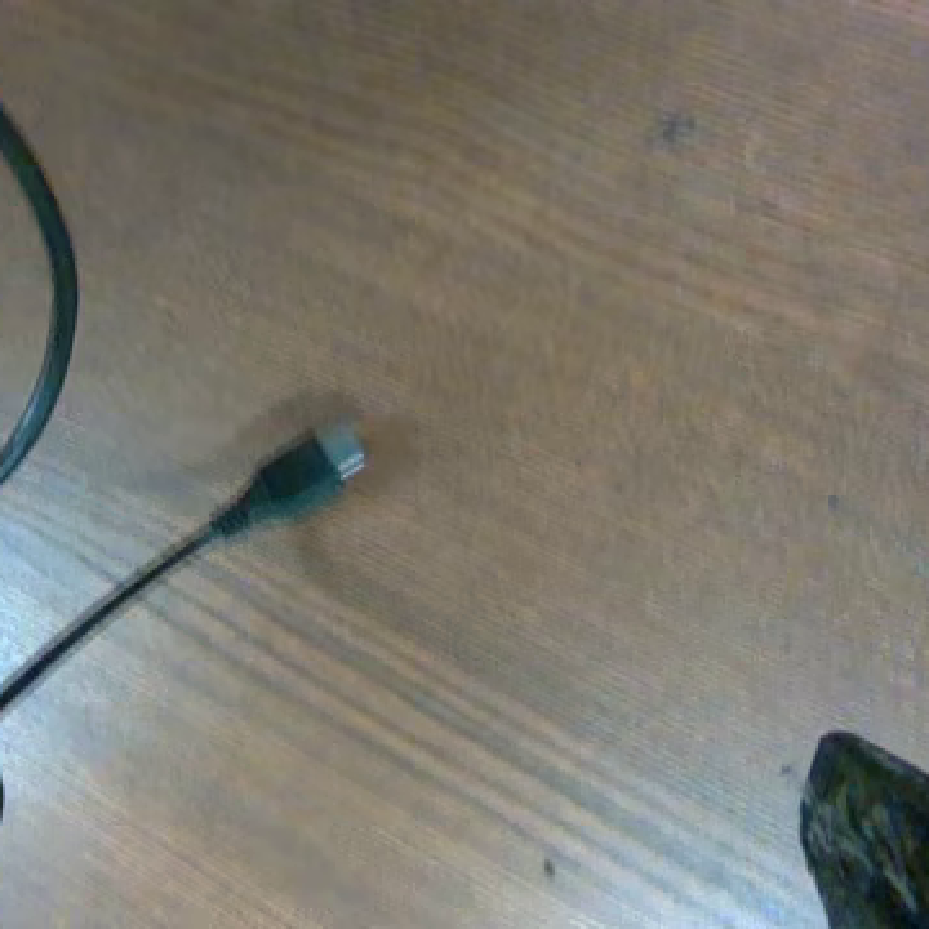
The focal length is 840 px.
gripper advance to level with the small plug at (326, 465) ... 18.1 cm
sideways move to the small plug at (326, 465) ... Left: 2.8 cm
